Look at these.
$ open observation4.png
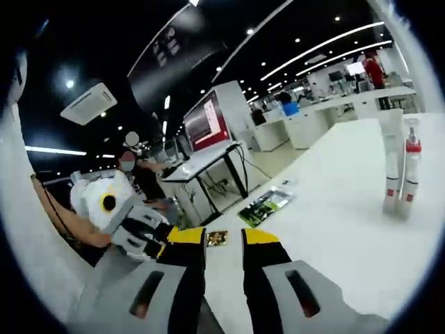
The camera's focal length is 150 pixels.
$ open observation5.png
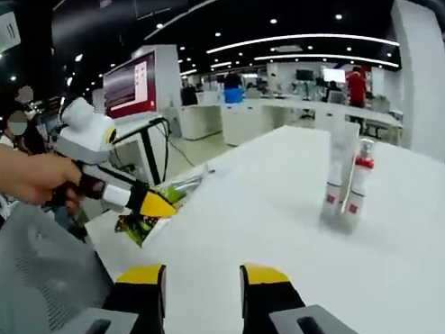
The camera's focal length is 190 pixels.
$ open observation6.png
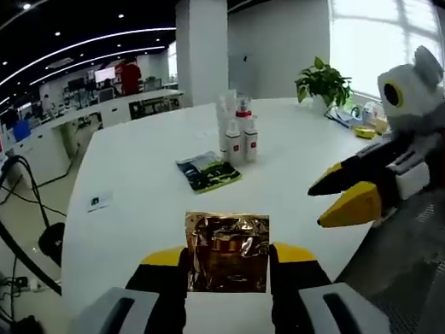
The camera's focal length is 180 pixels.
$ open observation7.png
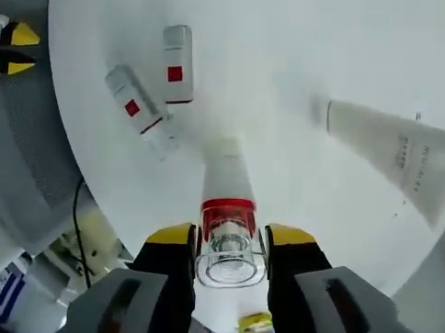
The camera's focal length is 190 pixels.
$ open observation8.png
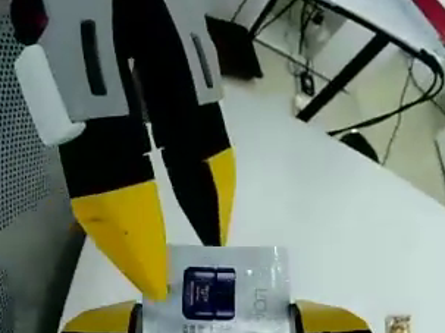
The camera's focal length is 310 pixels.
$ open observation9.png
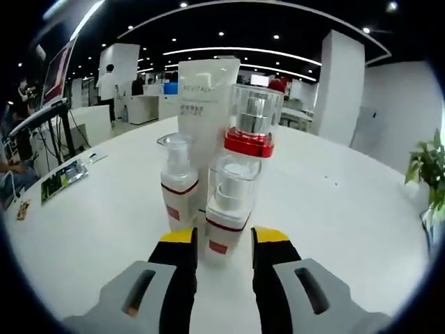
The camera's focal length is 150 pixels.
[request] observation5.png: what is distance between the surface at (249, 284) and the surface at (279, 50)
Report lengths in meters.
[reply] Approximately 6.62 m
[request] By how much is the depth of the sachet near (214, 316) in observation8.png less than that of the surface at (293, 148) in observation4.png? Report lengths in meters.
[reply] 2.94 m
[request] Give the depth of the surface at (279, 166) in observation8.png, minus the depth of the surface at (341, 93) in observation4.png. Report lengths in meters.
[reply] -3.03 m
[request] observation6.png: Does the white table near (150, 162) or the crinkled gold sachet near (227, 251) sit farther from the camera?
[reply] The white table
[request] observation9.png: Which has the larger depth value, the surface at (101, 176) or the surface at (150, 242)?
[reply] The surface at (101, 176)
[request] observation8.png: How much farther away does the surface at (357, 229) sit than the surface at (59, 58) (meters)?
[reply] Approximately 0.31 m
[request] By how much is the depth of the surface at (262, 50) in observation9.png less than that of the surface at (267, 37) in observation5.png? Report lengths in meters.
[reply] 0.73 m
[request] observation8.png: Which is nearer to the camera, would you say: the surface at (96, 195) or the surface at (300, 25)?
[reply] The surface at (96, 195)
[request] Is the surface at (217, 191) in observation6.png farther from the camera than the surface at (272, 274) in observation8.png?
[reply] Yes
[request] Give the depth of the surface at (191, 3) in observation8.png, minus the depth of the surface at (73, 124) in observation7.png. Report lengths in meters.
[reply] -0.10 m
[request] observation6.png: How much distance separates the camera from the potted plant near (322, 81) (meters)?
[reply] Approximately 0.89 m
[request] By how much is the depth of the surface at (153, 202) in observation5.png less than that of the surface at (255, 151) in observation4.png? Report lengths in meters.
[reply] 4.11 m
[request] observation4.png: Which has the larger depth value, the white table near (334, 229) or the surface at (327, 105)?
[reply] The surface at (327, 105)
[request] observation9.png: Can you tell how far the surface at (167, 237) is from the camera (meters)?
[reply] Approximately 0.08 m
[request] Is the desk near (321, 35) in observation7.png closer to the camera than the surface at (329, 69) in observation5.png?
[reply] Yes
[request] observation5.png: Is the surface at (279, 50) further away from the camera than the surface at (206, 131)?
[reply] Yes
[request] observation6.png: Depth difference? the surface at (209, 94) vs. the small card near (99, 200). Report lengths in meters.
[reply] Approximately 2.43 m
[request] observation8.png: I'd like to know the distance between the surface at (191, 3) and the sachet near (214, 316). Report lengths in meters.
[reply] Approximately 0.14 m
